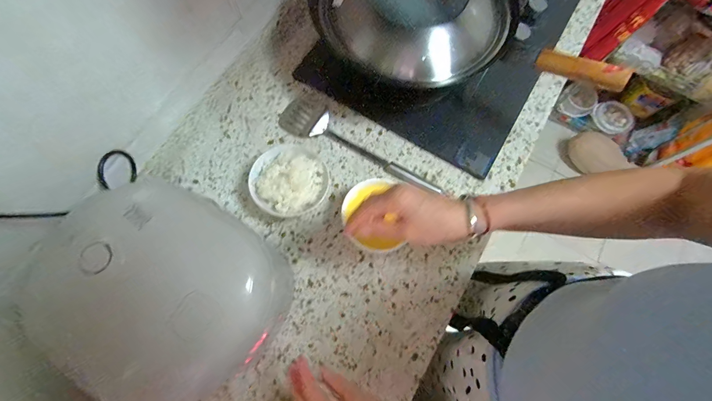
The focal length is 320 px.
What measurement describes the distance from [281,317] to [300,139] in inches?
13.07

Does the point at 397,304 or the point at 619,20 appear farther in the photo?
the point at 619,20

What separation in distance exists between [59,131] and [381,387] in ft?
1.963

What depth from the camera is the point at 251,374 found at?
51.5cm

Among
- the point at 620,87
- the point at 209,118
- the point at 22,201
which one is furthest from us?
the point at 209,118

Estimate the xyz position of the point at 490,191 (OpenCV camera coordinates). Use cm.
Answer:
(25.7, -1.8, 61.7)

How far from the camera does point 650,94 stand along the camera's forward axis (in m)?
1.288

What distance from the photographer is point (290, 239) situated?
58.3cm

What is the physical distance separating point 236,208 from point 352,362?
33.4 cm

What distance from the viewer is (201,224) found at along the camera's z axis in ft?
1.761

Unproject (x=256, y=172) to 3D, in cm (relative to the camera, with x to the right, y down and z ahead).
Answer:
(-17.5, -5.0, 57.0)

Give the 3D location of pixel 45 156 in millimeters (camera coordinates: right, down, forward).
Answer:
(-413, -59, 431)

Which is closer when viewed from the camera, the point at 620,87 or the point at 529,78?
the point at 620,87

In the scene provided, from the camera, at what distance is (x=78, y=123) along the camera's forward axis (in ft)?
1.533

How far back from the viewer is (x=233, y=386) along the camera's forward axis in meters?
0.510

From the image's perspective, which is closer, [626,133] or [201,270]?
[201,270]

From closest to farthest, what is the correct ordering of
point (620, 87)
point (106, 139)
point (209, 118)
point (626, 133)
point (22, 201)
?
point (22, 201) → point (620, 87) → point (106, 139) → point (209, 118) → point (626, 133)

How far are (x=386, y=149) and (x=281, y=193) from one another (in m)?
0.225

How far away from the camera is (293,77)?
687mm

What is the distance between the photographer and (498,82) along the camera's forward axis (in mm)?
641

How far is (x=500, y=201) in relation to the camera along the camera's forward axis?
14.80 inches

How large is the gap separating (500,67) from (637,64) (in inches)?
34.12

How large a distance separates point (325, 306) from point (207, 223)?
9.54 inches
